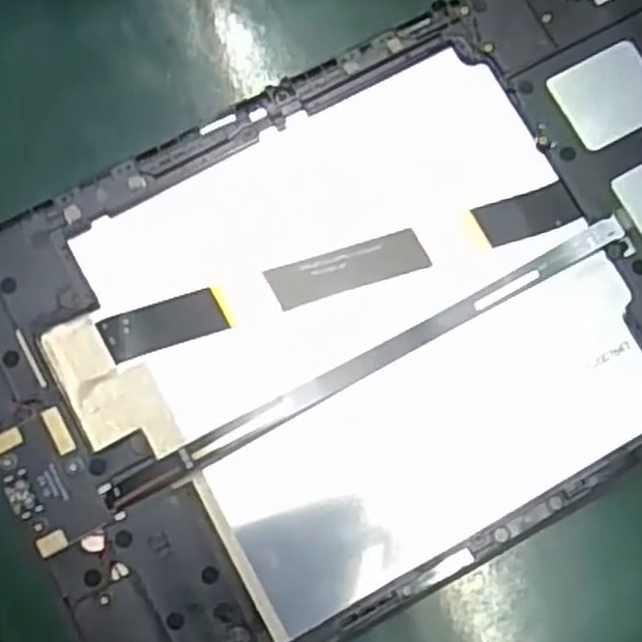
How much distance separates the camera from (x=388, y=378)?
241 millimetres

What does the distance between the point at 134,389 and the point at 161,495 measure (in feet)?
0.103

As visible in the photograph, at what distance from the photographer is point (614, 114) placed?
25.3 cm

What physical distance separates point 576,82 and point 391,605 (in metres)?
0.168

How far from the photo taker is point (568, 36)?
0.853ft

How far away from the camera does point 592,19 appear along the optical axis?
0.261m

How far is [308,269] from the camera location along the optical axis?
0.810ft

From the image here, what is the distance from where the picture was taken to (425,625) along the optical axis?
0.236 m

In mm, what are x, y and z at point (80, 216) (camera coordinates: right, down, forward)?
(-70, -30, 253)

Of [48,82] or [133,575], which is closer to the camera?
[133,575]

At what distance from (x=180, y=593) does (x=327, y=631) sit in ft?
0.134

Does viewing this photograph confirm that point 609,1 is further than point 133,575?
Yes

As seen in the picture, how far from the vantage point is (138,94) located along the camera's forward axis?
28.0 cm

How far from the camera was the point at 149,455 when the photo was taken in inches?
9.28

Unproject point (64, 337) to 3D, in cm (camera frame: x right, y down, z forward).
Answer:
(-7.3, 0.5, 24.6)

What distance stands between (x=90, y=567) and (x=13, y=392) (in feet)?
0.177

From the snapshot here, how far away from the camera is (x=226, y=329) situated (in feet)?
0.802

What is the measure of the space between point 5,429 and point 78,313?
3.8cm

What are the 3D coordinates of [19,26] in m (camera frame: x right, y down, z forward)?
(-0.099, -0.097, 0.289)

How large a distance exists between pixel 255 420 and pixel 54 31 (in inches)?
6.02
